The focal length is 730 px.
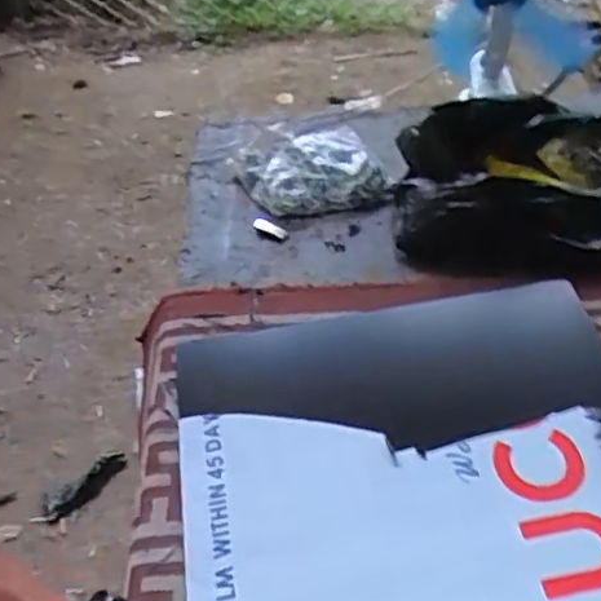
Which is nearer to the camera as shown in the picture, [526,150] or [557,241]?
[557,241]

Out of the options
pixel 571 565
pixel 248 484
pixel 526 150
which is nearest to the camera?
pixel 571 565

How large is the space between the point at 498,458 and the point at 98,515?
40.72 inches

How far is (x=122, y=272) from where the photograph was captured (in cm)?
198.8

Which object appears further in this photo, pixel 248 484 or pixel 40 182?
pixel 40 182

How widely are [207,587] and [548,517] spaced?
303 millimetres

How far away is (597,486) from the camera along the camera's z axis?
66.0 cm

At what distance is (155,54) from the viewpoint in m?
2.712

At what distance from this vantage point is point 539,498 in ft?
2.157

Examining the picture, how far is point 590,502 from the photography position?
0.651 metres

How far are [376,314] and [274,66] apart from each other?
2056 mm

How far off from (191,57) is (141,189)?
0.824 m

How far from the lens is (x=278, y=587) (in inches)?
24.62

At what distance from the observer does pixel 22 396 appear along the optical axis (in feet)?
5.638

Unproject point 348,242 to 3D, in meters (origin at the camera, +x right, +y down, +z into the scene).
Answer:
(0.060, -0.074, 0.908)

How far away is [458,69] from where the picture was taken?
1043 millimetres

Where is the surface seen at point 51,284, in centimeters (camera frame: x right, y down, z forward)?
(-66.8, -4.4, 196.1)

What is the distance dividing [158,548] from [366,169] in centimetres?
53.2

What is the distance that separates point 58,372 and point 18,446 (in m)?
0.188

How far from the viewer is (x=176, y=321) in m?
0.836

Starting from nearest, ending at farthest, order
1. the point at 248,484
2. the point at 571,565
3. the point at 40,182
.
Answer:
the point at 571,565
the point at 248,484
the point at 40,182

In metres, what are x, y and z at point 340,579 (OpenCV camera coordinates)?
(0.034, 0.235, 0.627)
